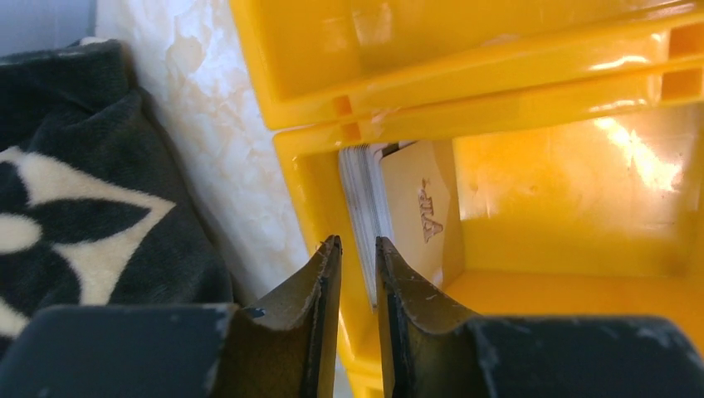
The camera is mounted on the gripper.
If the end effector travels 6 cm straight along where it's pointed, does it stop short of the beige card at pixel x=419, y=207?
=> Nope
How far does the bin at pixel x=564, y=199 sit from the gripper fingertips? Reply in plain English.
=> Distance from the fingertips to the bin at pixel x=564, y=199: 10.5 cm.
From the jaws, how far left or right is the beige card at pixel x=419, y=207? Use a full sentence.
=> The off-center distance of the beige card at pixel x=419, y=207 from the gripper centerline is 2.9 cm right.
